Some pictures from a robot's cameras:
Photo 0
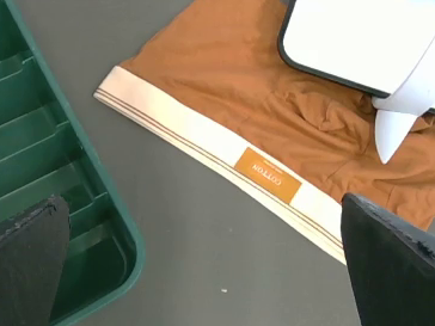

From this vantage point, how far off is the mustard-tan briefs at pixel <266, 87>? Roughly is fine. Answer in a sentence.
It's 17 inches away.
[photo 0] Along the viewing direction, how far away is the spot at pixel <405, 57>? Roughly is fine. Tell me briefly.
Looks like 17 inches.
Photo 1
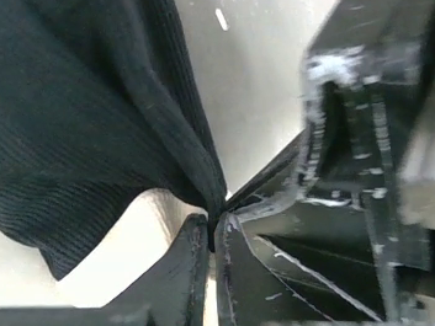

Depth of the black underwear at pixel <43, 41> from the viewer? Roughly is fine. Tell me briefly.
Depth: 5 inches.
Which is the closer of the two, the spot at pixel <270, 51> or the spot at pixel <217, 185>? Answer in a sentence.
The spot at pixel <217, 185> is nearer.
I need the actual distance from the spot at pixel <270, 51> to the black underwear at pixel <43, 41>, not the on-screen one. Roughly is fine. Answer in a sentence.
I get 3 inches.
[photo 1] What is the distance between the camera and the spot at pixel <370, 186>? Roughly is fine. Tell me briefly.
3 inches.
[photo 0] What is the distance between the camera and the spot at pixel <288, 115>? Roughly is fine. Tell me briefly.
Approximately 17 inches.
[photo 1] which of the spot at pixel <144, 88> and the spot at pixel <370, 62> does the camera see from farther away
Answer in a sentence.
It would be the spot at pixel <144, 88>.
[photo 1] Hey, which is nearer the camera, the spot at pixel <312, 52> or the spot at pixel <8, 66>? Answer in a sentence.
It looks like the spot at pixel <312, 52> is nearer.
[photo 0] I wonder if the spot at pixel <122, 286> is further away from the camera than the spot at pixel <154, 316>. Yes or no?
No.
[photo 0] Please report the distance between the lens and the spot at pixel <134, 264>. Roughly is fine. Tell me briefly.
12 inches or so.
